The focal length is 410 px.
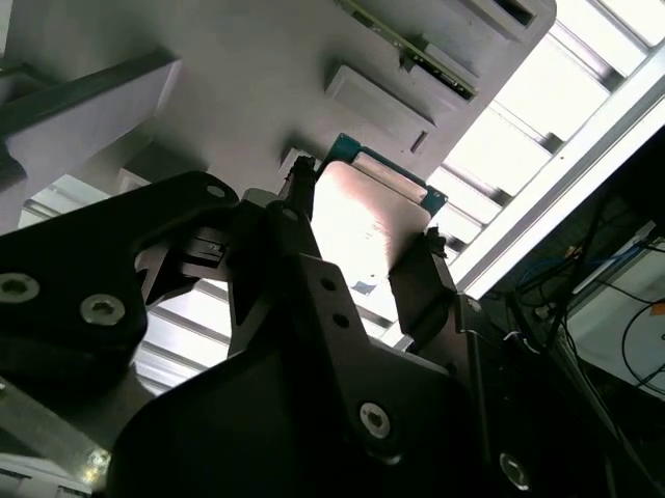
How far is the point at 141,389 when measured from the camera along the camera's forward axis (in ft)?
0.215

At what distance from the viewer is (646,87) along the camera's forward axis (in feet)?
0.690

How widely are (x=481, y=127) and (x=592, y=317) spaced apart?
1.234 m

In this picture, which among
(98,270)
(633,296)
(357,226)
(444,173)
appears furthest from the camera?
(633,296)

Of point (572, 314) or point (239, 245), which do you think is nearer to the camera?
point (239, 245)

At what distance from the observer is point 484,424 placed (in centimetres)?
7.1

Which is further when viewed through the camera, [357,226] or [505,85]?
[505,85]

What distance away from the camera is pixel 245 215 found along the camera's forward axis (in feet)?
0.362

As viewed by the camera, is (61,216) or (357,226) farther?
(357,226)

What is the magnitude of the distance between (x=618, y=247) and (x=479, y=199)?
0.951 meters

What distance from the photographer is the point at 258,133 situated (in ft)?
0.725

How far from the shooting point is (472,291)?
28.3cm

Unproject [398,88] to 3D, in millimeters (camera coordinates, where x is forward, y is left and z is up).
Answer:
(206, -34, 80)

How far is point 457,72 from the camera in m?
0.183

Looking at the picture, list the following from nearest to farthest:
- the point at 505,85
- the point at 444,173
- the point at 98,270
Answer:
the point at 98,270, the point at 505,85, the point at 444,173

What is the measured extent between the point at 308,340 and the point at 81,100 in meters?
0.114

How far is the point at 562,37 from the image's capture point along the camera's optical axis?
19.9cm

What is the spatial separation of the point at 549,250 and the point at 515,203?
1.155 metres

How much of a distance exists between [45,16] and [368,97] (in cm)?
15.8

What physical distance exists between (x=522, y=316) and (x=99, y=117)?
1198 mm

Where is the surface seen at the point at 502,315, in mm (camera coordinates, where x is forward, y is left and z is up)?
(1296, -541, -217)

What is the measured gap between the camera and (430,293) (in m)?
0.128

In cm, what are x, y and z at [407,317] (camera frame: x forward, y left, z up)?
(13.6, -2.5, -2.3)
